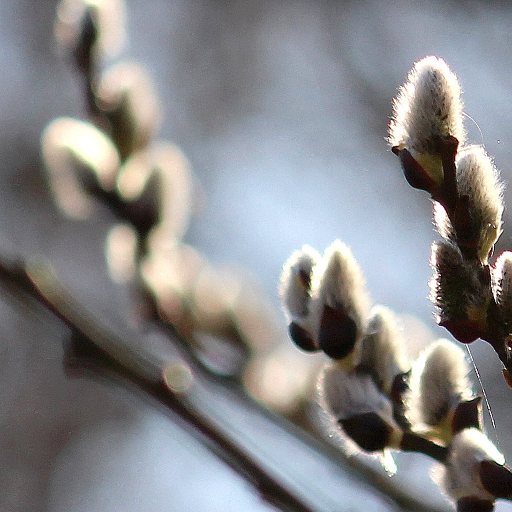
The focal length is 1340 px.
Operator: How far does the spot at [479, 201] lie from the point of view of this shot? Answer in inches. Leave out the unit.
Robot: 6.9
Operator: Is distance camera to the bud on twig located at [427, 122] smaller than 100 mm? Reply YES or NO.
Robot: NO
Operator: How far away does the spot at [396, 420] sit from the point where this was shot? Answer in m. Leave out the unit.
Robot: 0.200
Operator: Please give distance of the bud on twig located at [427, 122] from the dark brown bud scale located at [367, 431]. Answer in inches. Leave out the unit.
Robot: 1.9
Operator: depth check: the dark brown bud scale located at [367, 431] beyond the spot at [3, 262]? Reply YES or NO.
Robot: NO
